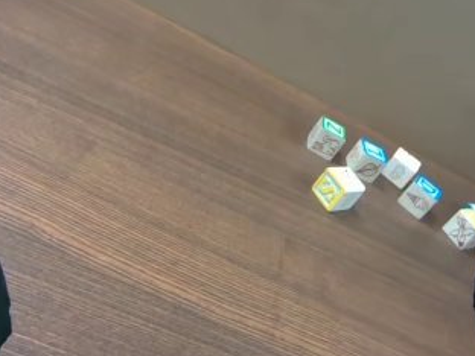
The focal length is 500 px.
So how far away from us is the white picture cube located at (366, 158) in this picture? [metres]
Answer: 0.515 metres, roughly.
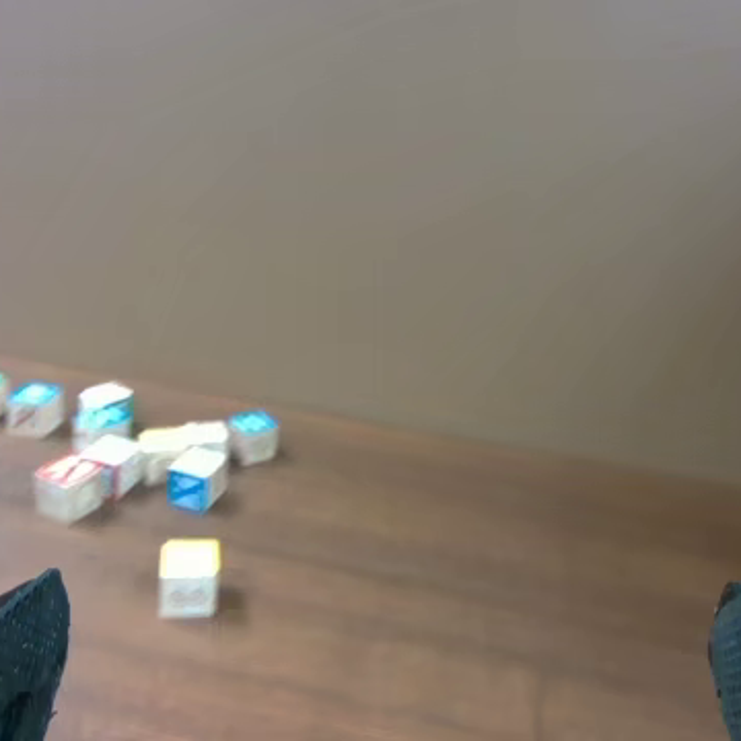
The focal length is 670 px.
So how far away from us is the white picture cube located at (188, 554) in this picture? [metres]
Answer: 0.378 metres, roughly.
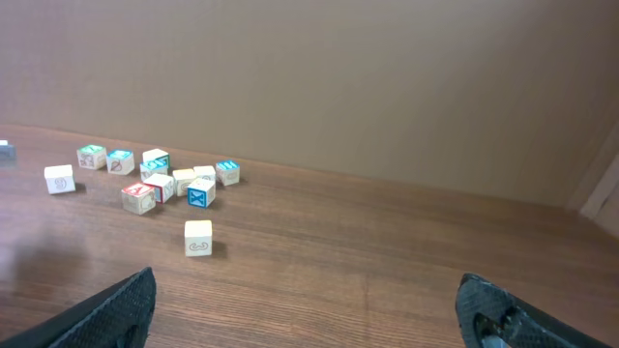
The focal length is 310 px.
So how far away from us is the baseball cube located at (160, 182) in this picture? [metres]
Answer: 0.451 metres, roughly.
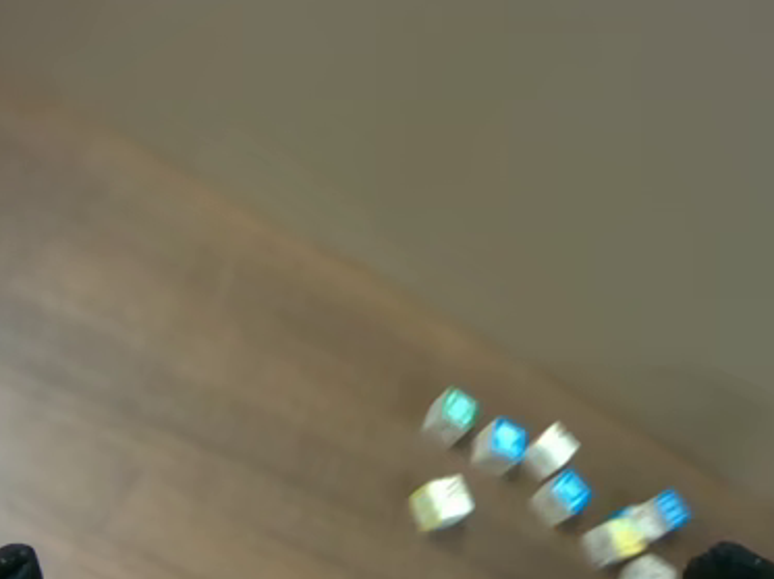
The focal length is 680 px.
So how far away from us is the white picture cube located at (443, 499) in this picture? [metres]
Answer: 0.495 metres, roughly.
